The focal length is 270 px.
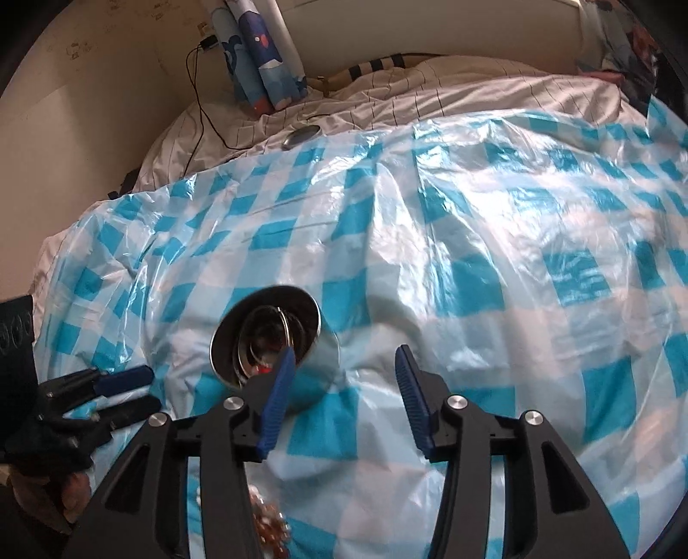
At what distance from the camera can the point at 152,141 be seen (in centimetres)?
70.9

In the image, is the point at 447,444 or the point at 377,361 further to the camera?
the point at 377,361

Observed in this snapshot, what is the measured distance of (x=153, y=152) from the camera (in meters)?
0.577

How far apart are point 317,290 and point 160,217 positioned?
47.5 cm

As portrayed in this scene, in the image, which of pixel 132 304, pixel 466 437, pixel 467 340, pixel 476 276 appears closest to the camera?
pixel 466 437

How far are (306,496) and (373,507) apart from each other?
0.050 m

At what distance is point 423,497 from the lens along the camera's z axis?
4.80 inches

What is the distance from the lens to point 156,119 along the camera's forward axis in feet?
2.309

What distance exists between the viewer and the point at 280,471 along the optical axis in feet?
0.497

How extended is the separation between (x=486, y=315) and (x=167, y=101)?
4.337 ft

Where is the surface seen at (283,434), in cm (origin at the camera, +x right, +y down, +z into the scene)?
(-4.8, 11.1, 17.6)

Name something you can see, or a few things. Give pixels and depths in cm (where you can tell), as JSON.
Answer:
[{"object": "checked sheet", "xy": [473, 258], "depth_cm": 20.4}, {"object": "white striped duvet", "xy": [430, 95], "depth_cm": 46.5}, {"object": "black cable", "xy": [202, 112]}]

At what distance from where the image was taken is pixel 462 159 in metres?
0.302

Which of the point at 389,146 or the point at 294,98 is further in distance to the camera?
the point at 294,98

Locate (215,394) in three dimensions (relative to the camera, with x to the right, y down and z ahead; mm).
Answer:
(-120, 97, 210)

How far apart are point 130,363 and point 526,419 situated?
15.51 inches

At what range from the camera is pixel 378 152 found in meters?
0.405

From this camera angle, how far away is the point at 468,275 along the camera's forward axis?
7.75 inches
